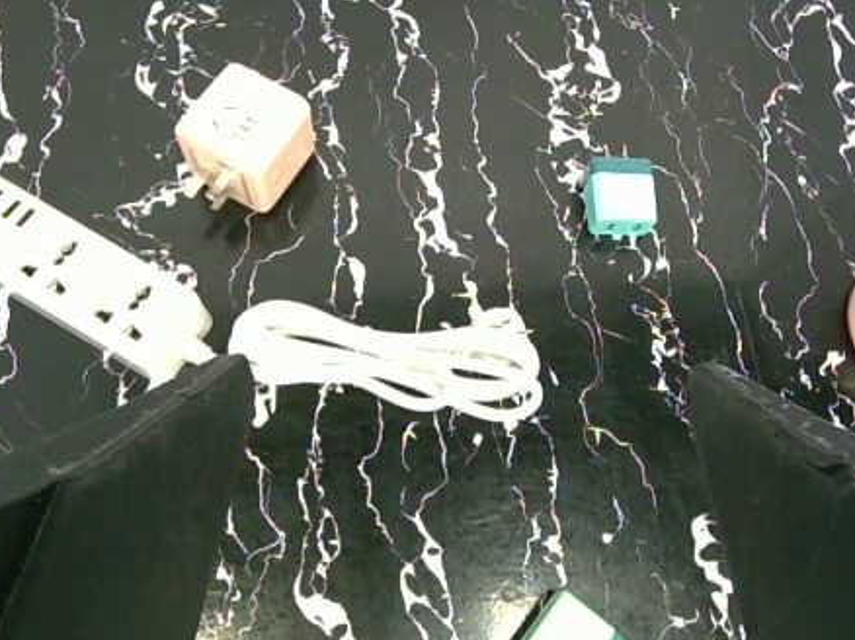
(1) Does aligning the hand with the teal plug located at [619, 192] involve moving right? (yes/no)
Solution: yes
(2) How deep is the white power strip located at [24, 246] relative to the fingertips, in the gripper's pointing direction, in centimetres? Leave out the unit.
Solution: 19.7
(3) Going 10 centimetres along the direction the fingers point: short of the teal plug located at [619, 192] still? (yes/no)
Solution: yes
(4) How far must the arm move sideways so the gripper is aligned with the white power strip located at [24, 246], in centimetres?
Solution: 24.5 left
